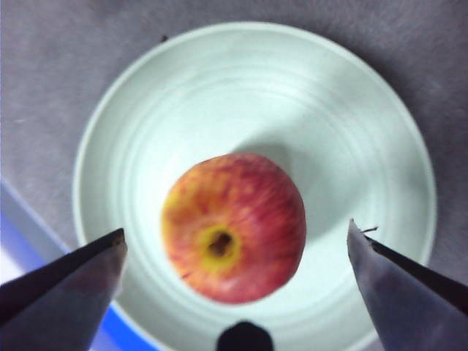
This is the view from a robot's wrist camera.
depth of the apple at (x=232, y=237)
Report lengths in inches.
5.4 in.
